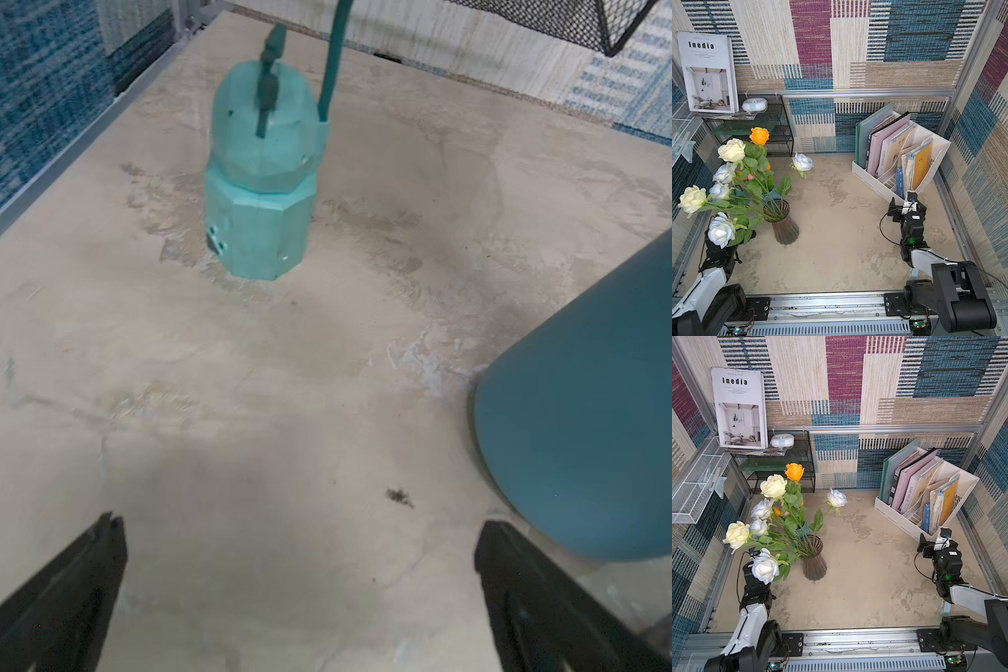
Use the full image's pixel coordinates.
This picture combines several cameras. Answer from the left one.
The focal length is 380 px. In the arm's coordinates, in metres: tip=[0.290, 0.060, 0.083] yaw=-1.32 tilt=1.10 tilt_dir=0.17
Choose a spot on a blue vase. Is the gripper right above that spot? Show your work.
Blue vase: pixel (659, 378)
Going straight down, the gripper lands at: (279, 567)
Error right in the picture ≈ 0.103 m
Error up in the picture ≈ 0.039 m
Picture right, in the arm's axes = (cos(yaw), sin(yaw)) = (cos(-1.32), sin(-1.32)) = (0.248, -0.969)
Picture up, in the arm's axes = (-sin(yaw), cos(yaw)) = (0.969, 0.248)
Move = error right * picture right + error up * picture up = 0.103 * (0.248, -0.969) + 0.039 * (0.969, 0.248) = (0.063, -0.090) m
New position = tip + move = (0.290, 0.060) + (0.063, -0.090) = (0.353, -0.030) m
Length of the move = sqrt(0.063^2 + (-0.090)^2) = 0.110 m
Lined up (within 0.02 m)? 0.110 >= 0.02, so no
